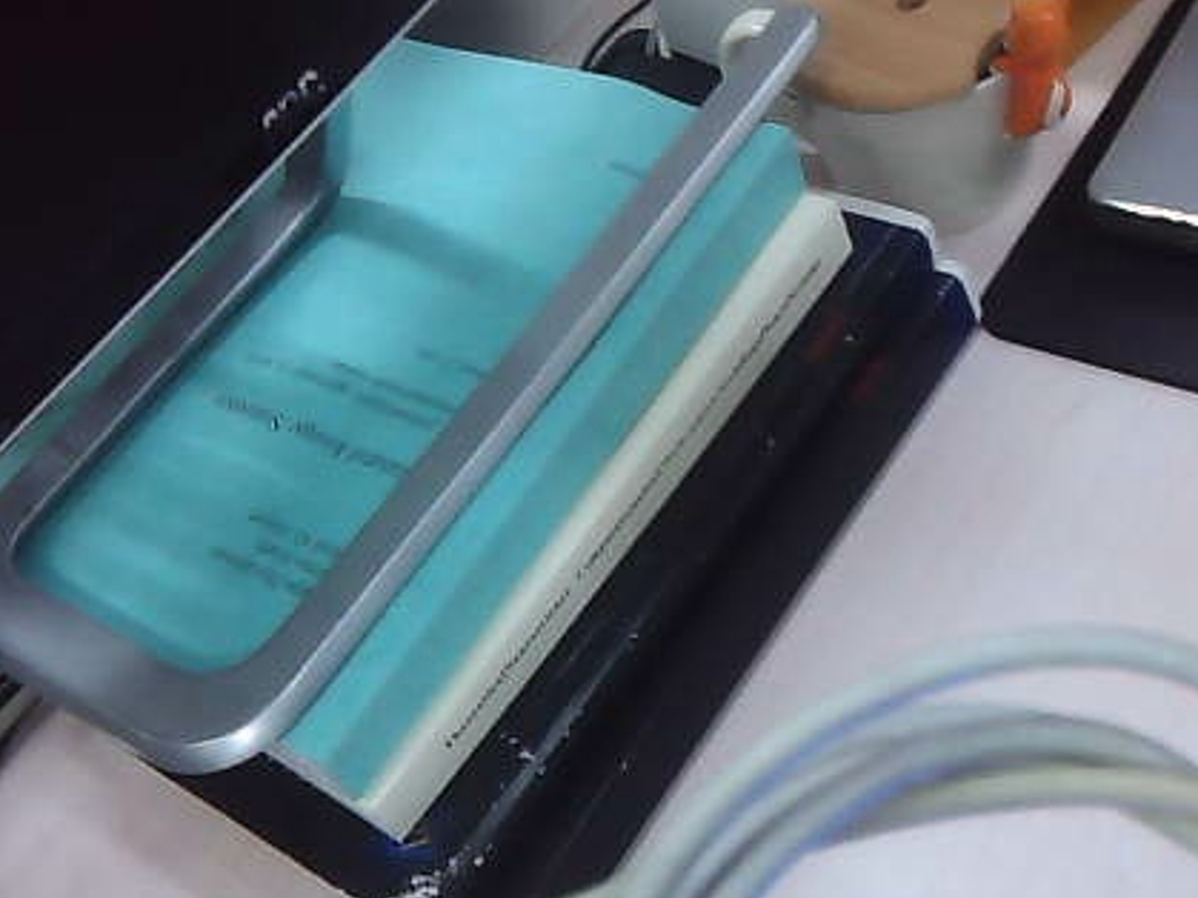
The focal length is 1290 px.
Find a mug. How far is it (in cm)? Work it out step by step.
Location: (944, 161)
Edges: (829, 176), (1068, 99)
Apparent size = √((1068 - 829)² + (176 - 99)²) = 251 px
Actual size ≈ 9.3 cm
Distance from the camera = focal length × actual size / apparent size = 1290 × 9.3 / 251 = 47.8 cm
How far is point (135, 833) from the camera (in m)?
0.45
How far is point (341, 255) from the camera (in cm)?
44.1
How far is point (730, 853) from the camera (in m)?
0.10
